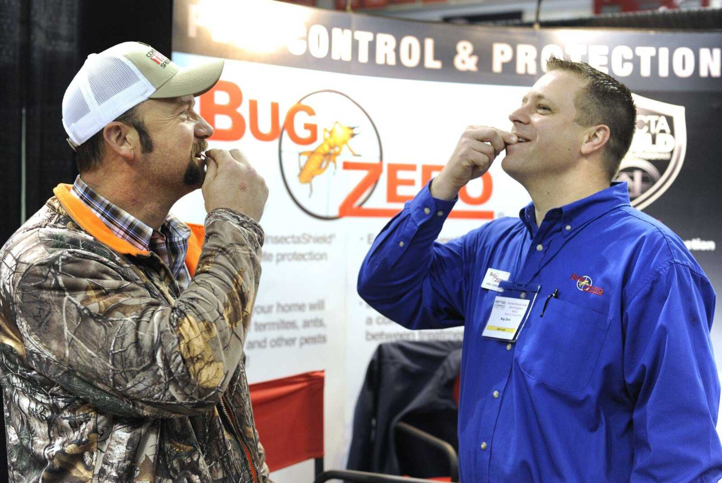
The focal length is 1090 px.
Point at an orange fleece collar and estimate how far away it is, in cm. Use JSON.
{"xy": [112, 239], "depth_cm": 159.9}
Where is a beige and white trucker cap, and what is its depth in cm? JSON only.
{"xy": [126, 85], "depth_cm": 165.2}
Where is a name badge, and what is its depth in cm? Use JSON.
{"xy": [510, 312], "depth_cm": 179.6}
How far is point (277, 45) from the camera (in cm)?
246.2
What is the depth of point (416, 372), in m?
2.69
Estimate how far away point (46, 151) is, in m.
2.12
